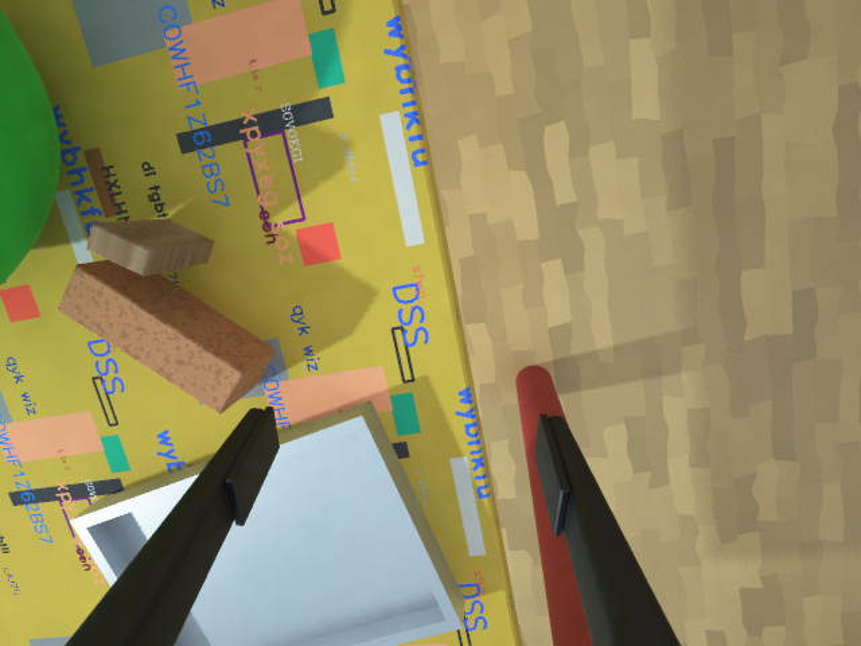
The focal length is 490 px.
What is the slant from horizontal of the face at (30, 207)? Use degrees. Approx. 67 degrees.
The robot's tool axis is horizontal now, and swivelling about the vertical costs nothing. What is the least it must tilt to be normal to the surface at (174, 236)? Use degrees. Approx. 0 degrees.
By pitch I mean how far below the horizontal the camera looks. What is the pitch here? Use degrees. Approx. 75 degrees.
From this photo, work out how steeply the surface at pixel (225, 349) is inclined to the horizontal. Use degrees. Approx. 90 degrees.
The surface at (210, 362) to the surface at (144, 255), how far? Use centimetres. Approx. 5.7 cm.
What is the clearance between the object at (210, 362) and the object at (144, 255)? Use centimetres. Approx. 1.7 cm.
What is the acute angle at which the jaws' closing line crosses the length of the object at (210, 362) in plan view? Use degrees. Approx. 32 degrees.
